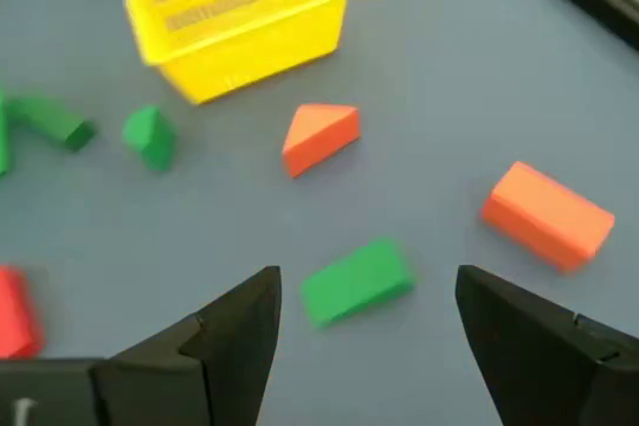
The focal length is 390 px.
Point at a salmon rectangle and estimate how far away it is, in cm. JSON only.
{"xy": [546, 215], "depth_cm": 20.8}
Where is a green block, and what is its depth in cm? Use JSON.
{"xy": [356, 281], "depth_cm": 21.6}
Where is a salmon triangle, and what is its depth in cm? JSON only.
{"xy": [321, 133], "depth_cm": 24.8}
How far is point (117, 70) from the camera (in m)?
0.326
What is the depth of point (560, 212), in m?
0.208
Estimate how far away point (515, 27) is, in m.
0.317
